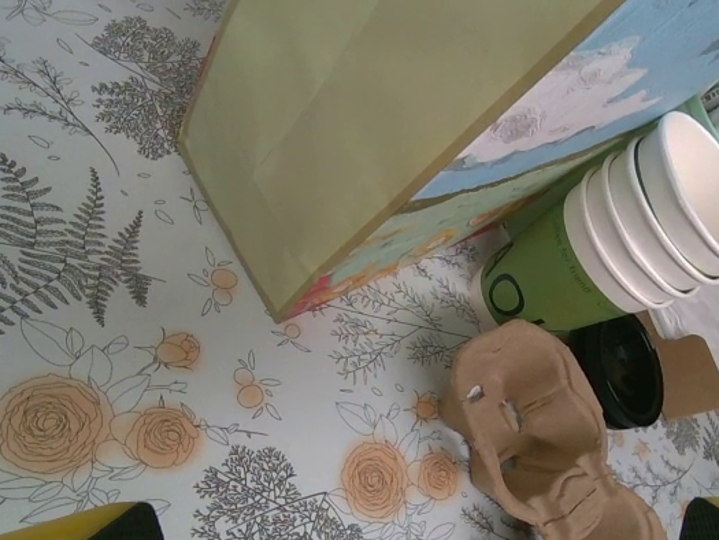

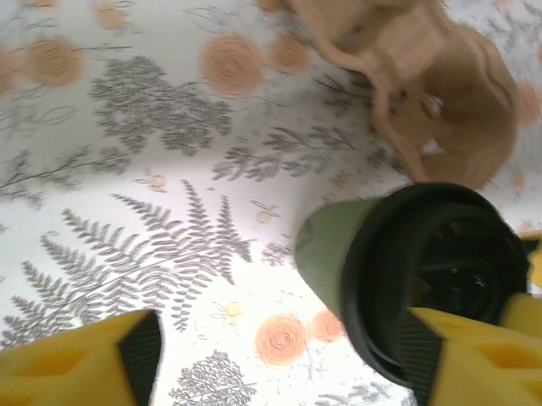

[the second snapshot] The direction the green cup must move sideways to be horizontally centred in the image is left.
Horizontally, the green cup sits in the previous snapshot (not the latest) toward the right.
